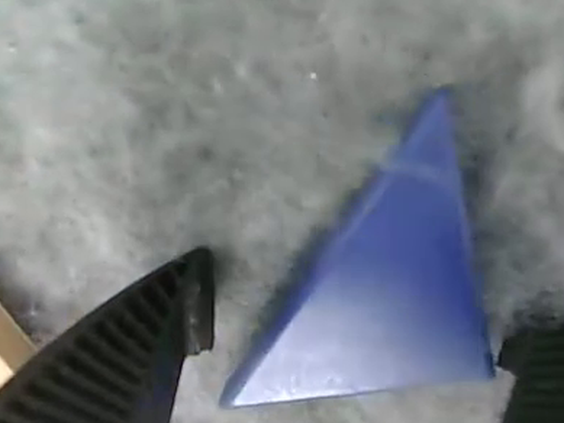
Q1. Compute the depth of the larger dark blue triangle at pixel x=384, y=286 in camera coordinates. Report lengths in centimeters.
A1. 11.3

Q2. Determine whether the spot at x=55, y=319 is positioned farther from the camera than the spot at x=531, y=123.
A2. yes

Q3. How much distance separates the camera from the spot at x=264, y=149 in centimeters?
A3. 11.1

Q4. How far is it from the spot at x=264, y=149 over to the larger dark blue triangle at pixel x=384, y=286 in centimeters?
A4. 3.0

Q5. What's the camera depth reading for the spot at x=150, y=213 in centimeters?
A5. 11.7

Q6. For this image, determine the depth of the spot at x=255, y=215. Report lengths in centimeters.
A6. 11.6

